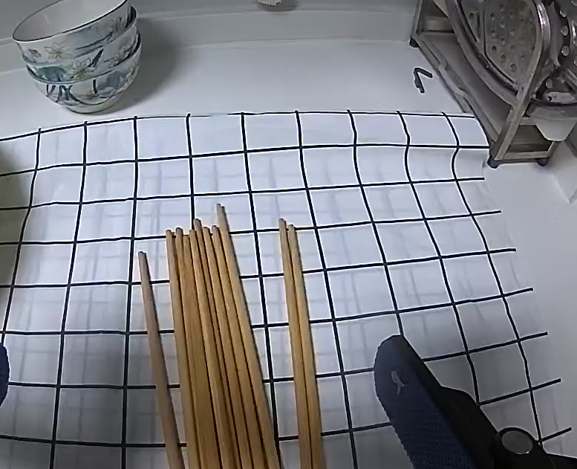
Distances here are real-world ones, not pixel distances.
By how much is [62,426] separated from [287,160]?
0.273m

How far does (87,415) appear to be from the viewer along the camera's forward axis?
0.838ft

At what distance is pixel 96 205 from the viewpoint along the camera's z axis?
0.351 m

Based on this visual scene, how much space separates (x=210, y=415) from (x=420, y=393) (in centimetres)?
20.6

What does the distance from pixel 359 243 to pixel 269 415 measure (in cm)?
14.8

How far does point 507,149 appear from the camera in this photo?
40.2 centimetres

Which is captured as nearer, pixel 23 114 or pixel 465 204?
pixel 465 204

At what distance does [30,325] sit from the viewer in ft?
0.932

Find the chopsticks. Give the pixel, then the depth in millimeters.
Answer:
(227, 388), 277 millimeters

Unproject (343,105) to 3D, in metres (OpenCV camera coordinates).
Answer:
(0.059, -0.130, 0.454)

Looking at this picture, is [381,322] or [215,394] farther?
[381,322]

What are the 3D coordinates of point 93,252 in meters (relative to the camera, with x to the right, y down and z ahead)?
(-0.147, 0.014, 0.325)

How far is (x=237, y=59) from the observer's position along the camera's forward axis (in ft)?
1.601

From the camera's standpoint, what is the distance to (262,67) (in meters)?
0.483

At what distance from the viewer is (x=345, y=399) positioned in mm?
282

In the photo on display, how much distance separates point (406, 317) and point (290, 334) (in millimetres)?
86

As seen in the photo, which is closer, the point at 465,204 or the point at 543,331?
the point at 543,331

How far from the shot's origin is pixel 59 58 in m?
0.337
